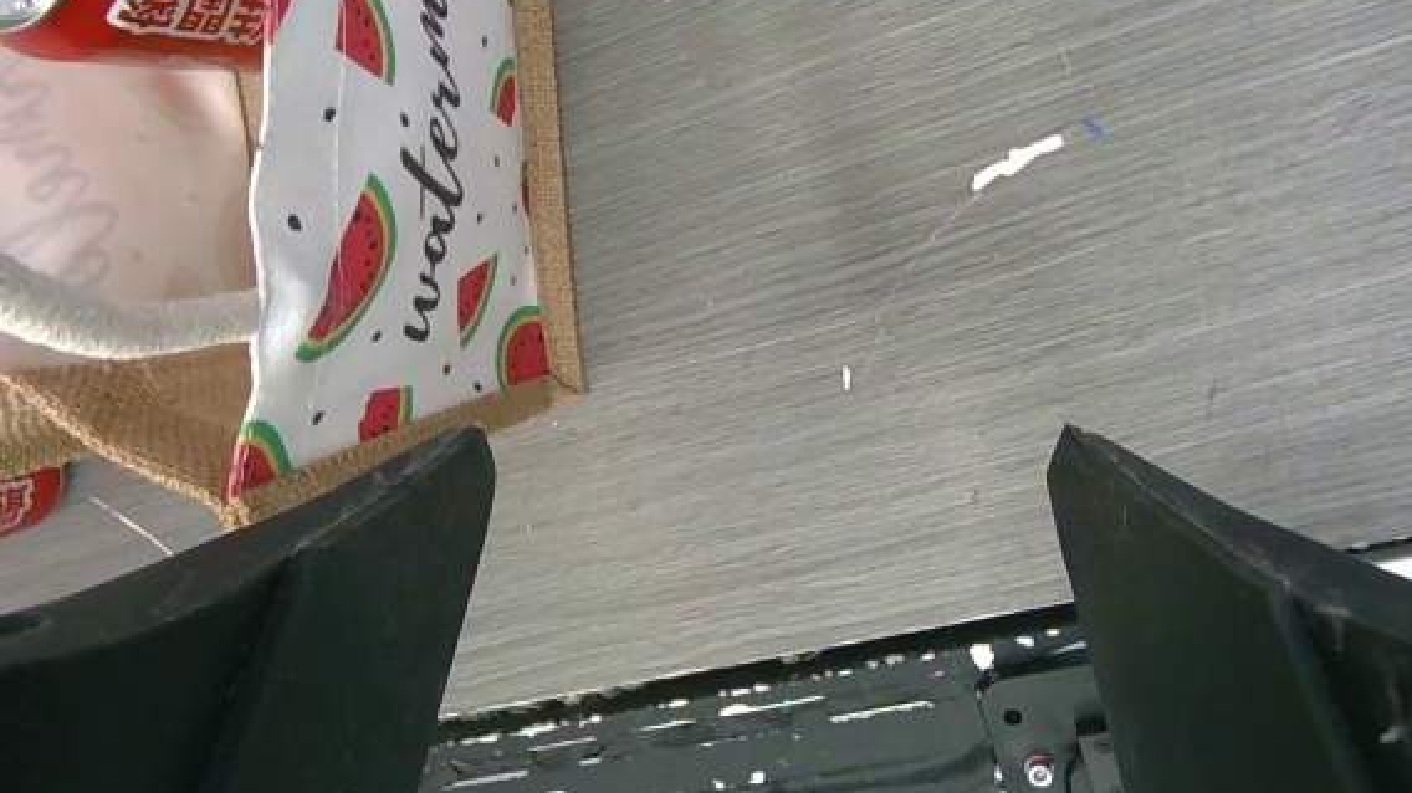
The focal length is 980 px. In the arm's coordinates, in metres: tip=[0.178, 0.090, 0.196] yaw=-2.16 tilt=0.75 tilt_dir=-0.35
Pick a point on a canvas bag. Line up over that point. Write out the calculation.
Canvas bag: at (162, 418)
Where the gripper would land: (897, 307)
Error right in the picture ≈ -0.164 m
Error up in the picture ≈ -0.014 m
Picture right, in the arm's axes = (cos(yaw), sin(yaw)) = (cos(-2.16), sin(-2.16)) = (-0.556, -0.831)
Picture up, in the arm's axes = (-sin(yaw), cos(yaw)) = (0.831, -0.556)
Move = error right × picture right + error up × picture up = -0.164 × (-0.556, -0.831) + (-0.014) × (0.831, -0.556) = (0.080, 0.144) m
New position = tip + move = (0.178, 0.090) + (0.080, 0.144) = (0.258, 0.234) m
Length of the move = √(0.080² + 0.144²) = 0.165 m
Lined up before the move (within 0.02 m)? 0.165 ≥ 0.02, so no
